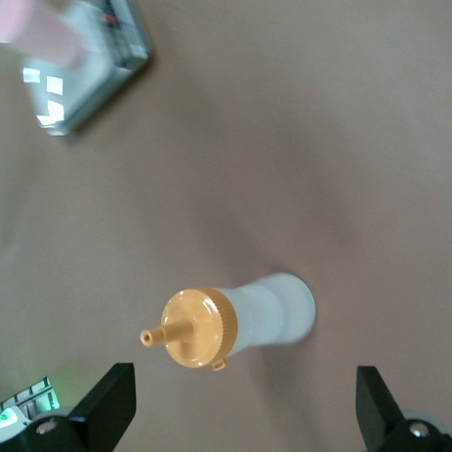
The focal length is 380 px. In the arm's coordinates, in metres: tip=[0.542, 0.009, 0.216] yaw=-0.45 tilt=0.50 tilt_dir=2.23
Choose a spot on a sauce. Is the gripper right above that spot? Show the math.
Sauce: pixel (237, 324)
Spot straight below the gripper: (362, 316)
Error right in the image ≈ -0.055 m
Error up in the image ≈ 0.008 m (as if seen from straight overhead; perspective puts the point's pixel below the landing spot)
Image right, in the arm's axes = (cos(yaw), sin(yaw)) = (cos(-0.45), sin(-0.45)) = (0.900, -0.435)
Image up, in the arm's axes = (-sin(yaw), cos(yaw)) = (0.435, 0.900)
Move = error right × image right + error up × image up = -0.055 × (0.900, -0.435) + 0.008 × (0.435, 0.900) = (-0.046, 0.031) m
Goal = tip + move = (0.542, 0.009) + (-0.046, 0.031) = (0.496, 0.040) m
Distance to move = √((-0.046)² + 0.031²) = 0.055 m
Lined up (within 0.02 m)? 0.055 ≥ 0.02, so no
